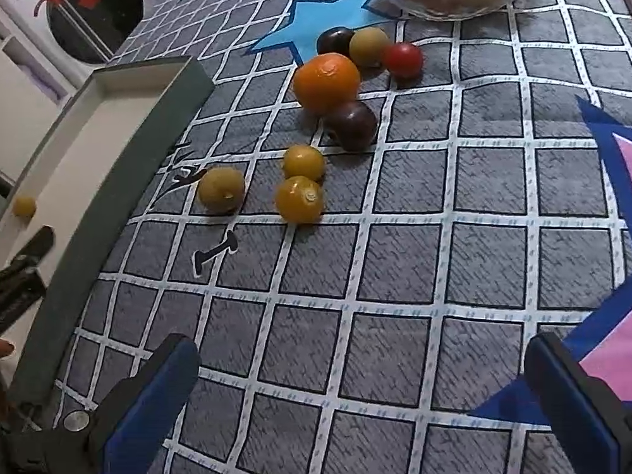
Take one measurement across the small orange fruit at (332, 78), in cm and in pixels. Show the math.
Physical span ≈ 3.9 cm
Edge pixels: (295, 97), (356, 67)
Span in the image = √((356 − 295)² + (97 − 67)²) = 68 px
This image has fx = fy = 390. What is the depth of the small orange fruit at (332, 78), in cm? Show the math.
Depth = focal length × physical span ÷ span in the image = 390 × 3.9 ÷ 68 = 22.4 cm
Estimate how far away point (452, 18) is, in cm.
23.2
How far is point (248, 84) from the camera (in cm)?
27.2
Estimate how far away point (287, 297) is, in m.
0.18
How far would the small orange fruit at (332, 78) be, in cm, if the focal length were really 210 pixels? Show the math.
Depth = focal length × physical span ÷ span in the image = 210 × 3.9 ÷ 68 = 12.0 cm
